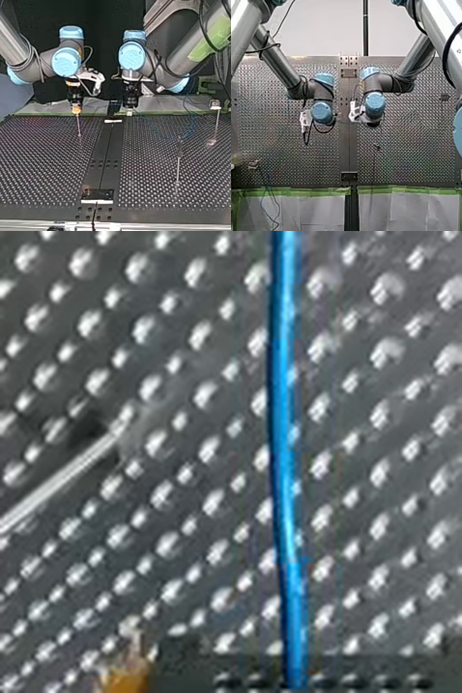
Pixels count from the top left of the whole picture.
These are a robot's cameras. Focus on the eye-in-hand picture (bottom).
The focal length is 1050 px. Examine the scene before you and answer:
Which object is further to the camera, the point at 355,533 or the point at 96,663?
the point at 96,663

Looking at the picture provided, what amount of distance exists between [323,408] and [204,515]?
0.063 metres

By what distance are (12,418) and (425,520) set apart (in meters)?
0.154

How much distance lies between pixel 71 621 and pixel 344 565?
4.74 inches

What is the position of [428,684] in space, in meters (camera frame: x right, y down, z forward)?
(0.022, 0.025, 0.115)

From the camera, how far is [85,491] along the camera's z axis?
38.7 centimetres

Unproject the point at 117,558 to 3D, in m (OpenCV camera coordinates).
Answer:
(-0.042, 0.036, 0.394)

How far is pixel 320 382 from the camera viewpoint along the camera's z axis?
33.4 cm

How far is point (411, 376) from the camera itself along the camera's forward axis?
321mm

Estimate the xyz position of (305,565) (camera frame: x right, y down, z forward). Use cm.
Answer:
(2.6, 3.6, 36.4)

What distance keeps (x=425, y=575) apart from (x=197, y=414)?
0.306ft

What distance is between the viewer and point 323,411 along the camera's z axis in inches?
13.35

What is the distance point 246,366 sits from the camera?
0.343m

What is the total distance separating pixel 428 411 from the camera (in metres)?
0.324

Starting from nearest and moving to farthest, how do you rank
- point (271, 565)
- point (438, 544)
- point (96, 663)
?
point (438, 544)
point (271, 565)
point (96, 663)

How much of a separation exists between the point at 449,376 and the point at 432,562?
6.5 centimetres

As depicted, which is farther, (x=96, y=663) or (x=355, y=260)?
(x=96, y=663)

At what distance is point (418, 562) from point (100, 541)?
0.120 metres

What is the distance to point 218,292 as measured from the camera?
0.335m

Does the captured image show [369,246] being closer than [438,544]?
Yes

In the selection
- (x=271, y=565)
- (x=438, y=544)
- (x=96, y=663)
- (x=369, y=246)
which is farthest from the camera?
(x=96, y=663)

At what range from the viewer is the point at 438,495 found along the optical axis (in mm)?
333

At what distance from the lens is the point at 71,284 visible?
0.353 m
